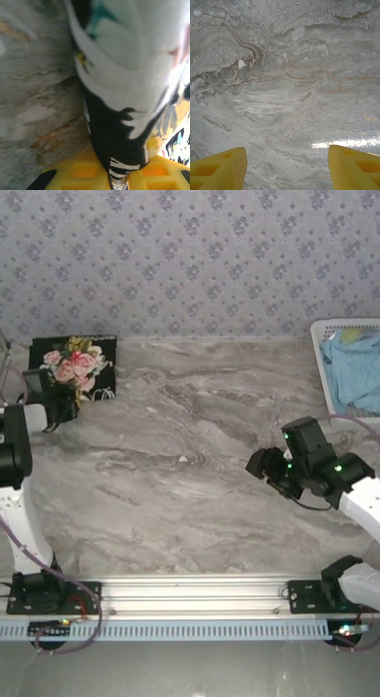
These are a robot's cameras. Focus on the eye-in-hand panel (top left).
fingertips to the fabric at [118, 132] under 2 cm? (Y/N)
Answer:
N
